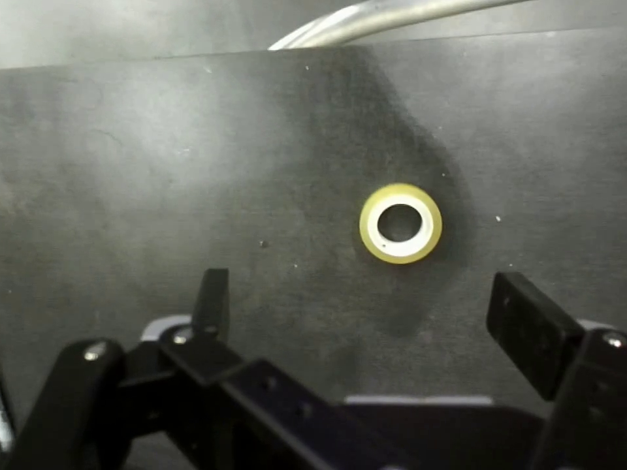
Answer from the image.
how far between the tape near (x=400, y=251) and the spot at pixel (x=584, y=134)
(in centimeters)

Around 11.4 cm.

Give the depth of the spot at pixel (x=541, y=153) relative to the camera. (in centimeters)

Around 27.4 cm.

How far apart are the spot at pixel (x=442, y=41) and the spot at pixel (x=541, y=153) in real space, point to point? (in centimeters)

Around 8.2 cm.

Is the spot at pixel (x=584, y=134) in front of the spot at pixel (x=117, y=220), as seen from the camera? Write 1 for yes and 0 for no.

1

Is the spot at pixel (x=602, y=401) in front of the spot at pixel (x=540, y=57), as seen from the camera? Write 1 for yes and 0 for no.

1

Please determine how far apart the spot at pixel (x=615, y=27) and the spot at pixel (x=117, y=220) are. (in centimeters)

Around 30.7 cm.

